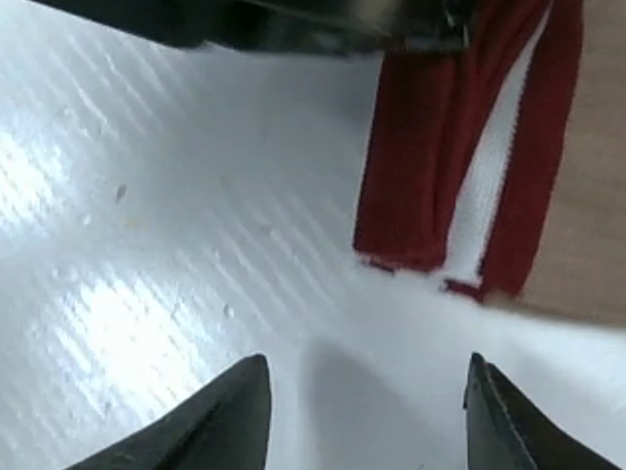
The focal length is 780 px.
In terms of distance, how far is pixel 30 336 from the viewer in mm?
183

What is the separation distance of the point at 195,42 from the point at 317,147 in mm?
92

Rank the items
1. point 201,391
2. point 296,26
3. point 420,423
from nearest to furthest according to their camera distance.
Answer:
point 296,26
point 201,391
point 420,423

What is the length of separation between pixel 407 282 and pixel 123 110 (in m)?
0.08

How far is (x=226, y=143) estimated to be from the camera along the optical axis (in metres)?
0.18

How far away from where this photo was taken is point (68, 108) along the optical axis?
0.615ft

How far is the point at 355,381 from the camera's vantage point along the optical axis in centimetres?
17.4

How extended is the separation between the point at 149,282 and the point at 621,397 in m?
0.11

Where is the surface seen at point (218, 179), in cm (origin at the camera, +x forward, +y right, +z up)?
(18.2, -2.1, 1.2)

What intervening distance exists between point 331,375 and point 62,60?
0.10 m

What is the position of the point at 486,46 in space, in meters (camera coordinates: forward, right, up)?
(0.173, 0.039, 0.042)

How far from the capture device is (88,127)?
0.612 feet

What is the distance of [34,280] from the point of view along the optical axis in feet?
0.60

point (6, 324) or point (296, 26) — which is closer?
point (296, 26)

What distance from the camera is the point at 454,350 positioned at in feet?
0.57

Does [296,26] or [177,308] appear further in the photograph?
[177,308]

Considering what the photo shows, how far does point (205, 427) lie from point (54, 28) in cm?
12.0

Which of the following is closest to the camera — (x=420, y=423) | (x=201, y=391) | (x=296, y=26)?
(x=296, y=26)

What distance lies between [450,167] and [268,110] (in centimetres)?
4.4

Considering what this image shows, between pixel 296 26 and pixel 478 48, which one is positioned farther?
pixel 478 48

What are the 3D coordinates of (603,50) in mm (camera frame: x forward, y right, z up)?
(176, 67, 43)

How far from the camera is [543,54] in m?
0.18

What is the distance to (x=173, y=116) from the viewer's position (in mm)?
185
